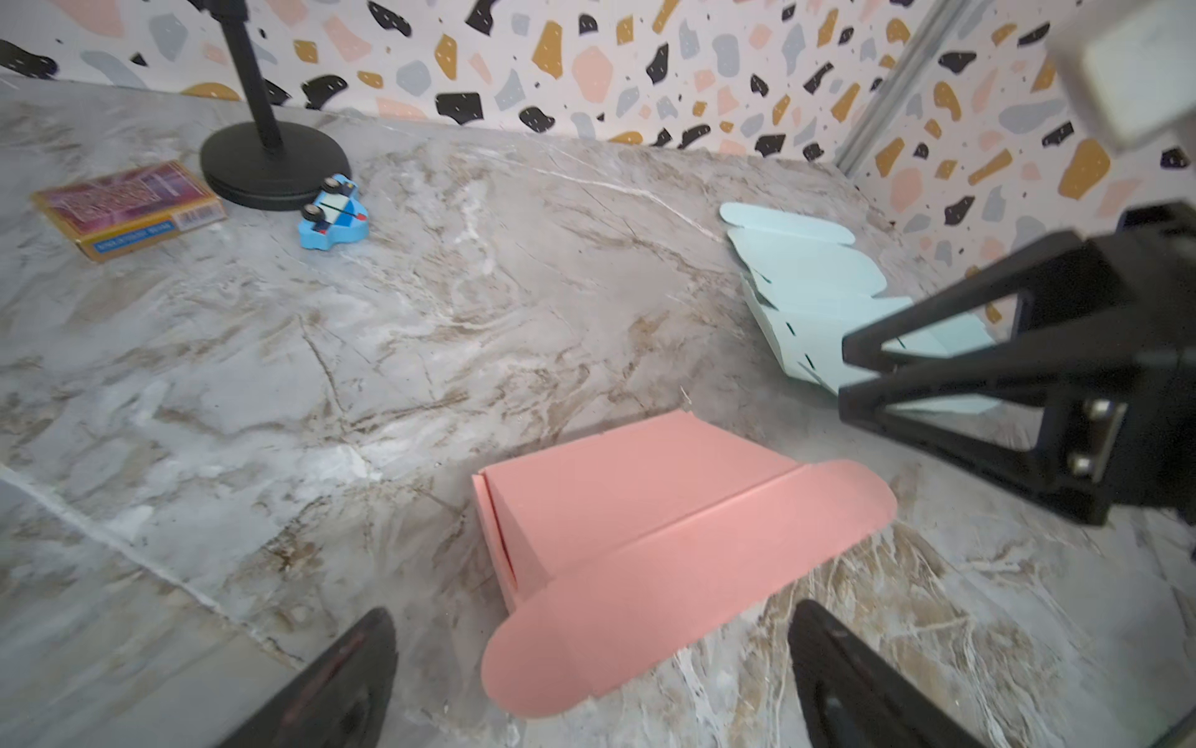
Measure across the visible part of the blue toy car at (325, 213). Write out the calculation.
Real size: about 5.0 cm
Edges: (299, 222), (360, 203)
Size in the image = sqrt((360 - 299)^2 + (222 - 203)^2) = 64 px
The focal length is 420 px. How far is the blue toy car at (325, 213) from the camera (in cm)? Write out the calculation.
Depth = focal length * real size / size in the image = 420 * 5.0 / 64 = 32.8 cm
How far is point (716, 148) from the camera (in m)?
0.68
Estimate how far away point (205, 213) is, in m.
0.33
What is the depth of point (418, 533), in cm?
25.2
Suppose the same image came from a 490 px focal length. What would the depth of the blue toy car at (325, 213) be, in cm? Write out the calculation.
Depth = focal length * real size / size in the image = 490 * 5.0 / 64 = 38.3 cm
